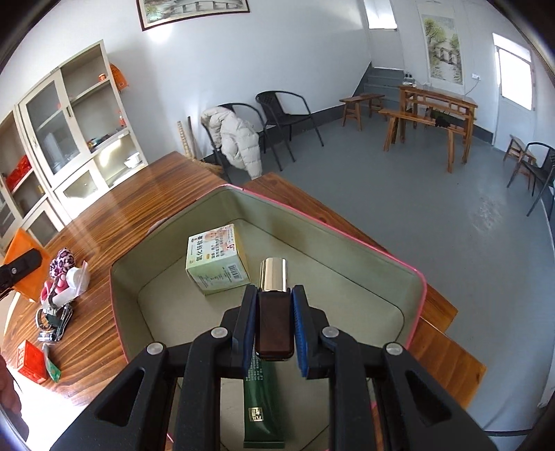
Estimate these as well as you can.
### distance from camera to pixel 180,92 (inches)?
about 61.1in

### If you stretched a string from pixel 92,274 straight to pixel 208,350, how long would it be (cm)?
about 39.2cm

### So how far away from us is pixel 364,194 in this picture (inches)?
about 58.6in

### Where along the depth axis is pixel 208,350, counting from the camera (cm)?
about 6.6cm

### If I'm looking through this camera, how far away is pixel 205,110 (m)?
about 1.626m

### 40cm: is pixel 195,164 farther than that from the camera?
yes

